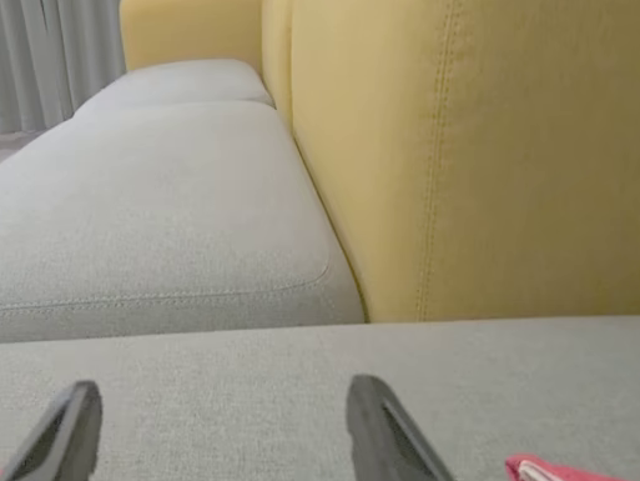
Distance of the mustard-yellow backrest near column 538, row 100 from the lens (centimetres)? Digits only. 46.8
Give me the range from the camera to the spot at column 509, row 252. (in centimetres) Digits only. 50.4
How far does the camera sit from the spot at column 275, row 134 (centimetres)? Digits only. 117.7
